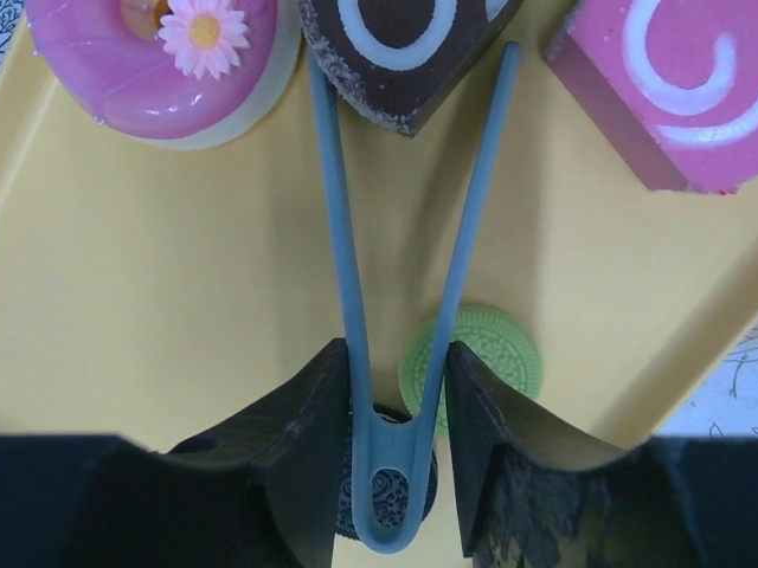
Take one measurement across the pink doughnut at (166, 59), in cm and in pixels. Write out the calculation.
True size ≈ 5.8 cm
Edges: (56, 75), (291, 75)
Size in the image = 291 - 56 = 235 px
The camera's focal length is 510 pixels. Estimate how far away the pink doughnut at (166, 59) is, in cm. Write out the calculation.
Distance = focal length · true size / size in the image = 510 · 5.8 / 235 = 12.6 cm
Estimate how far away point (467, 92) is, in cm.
14.8
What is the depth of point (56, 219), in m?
0.168
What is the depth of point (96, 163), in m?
0.163
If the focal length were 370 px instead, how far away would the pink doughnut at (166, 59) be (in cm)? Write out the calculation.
Distance = focal length · true size / size in the image = 370 · 5.8 / 235 = 9.1 cm
